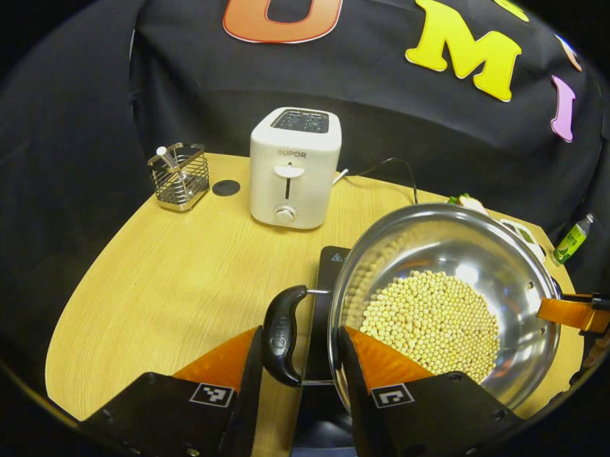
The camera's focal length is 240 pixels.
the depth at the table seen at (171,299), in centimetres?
24.5 cm
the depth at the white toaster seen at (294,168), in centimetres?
28.4 cm
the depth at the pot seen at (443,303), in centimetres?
19.4 cm
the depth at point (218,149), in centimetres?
57.5 cm
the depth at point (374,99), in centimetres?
47.1 cm
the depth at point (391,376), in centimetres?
8.1 cm
